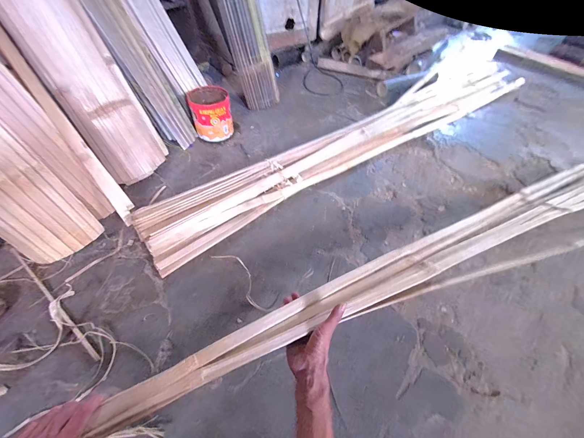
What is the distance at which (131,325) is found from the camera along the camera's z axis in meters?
0.603

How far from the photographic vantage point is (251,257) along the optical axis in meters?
0.732

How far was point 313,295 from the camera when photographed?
51.1 cm

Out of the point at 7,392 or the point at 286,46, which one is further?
the point at 286,46

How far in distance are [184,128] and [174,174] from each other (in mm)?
226

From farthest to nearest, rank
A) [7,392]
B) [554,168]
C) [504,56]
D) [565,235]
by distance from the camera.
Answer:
[504,56]
[554,168]
[565,235]
[7,392]

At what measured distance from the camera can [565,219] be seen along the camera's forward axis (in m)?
0.892

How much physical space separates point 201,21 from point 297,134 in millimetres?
878

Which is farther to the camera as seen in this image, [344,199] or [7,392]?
[344,199]

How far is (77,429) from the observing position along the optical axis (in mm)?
348

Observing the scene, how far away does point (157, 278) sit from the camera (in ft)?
2.223

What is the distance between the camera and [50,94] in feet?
2.190

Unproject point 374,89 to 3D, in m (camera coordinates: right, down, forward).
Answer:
(0.431, -0.680, 1.340)

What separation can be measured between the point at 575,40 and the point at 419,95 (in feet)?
5.100

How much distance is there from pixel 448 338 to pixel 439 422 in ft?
0.577

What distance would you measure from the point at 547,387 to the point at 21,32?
4.845 ft

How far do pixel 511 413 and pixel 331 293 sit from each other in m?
0.450

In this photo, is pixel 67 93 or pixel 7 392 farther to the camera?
pixel 67 93

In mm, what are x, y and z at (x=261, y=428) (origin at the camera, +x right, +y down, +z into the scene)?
(-59, 410, 501)

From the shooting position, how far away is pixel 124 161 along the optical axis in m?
0.805

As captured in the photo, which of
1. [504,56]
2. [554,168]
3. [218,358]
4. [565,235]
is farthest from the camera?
[504,56]

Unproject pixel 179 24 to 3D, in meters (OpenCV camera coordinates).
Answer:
(-0.571, -0.986, 1.297)

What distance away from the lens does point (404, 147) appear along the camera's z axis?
105.5 cm
